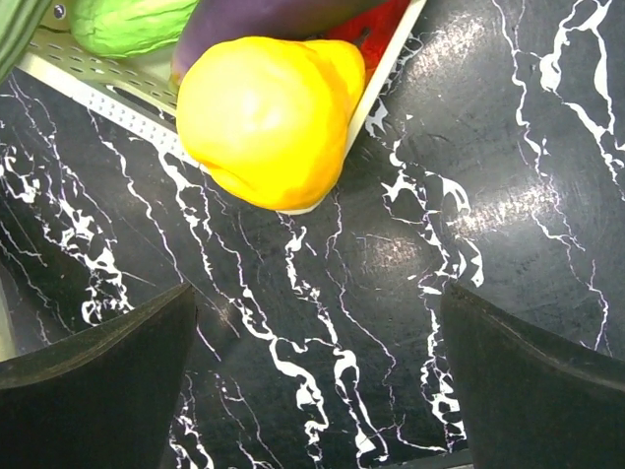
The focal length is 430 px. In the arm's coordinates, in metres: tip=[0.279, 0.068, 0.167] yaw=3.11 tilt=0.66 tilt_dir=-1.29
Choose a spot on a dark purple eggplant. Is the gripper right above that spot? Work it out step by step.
Dark purple eggplant: pixel (288, 18)
Going straight down, the gripper lands at: (368, 210)
Offset right in the image ≈ -0.025 m
Offset up in the image ≈ 0.101 m
Image right, in the arm's axes = (cos(yaw), sin(yaw)) = (cos(3.11), sin(3.11)) = (-1.000, 0.032)
Image up, in the arm's axes = (-sin(yaw), cos(yaw)) = (-0.032, -1.000)
Move = offset right * image right + offset up * image up = -0.025 * (-1.000, 0.032) + 0.101 * (-0.032, -1.000) = (0.022, -0.102) m
Target = tip + move = (0.279, 0.068) + (0.022, -0.102) = (0.301, -0.034) m
Length of the move = sqrt(0.022^2 + (-0.102)^2) = 0.104 m
Lined up (within 0.02 m)? 0.104 >= 0.02, so no
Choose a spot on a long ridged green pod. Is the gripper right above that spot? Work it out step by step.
Long ridged green pod: pixel (1, 20)
Going straight down, the gripper lands at: (368, 210)
Offset right in the image ≈ -0.164 m
Offset up in the image ≈ 0.107 m
Image right, in the arm's axes = (cos(yaw), sin(yaw)) = (cos(3.11), sin(3.11)) = (-1.000, 0.032)
Image up, in the arm's axes = (-sin(yaw), cos(yaw)) = (-0.032, -1.000)
Move = offset right * image right + offset up * image up = -0.164 * (-1.000, 0.032) + 0.107 * (-0.032, -1.000) = (0.161, -0.112) m
Target = tip + move = (0.279, 0.068) + (0.161, -0.112) = (0.440, -0.044) m
Length of the move = sqrt(0.161^2 + (-0.112)^2) = 0.196 m
Lined up (within 0.02 m)? 0.196 >= 0.02, so no
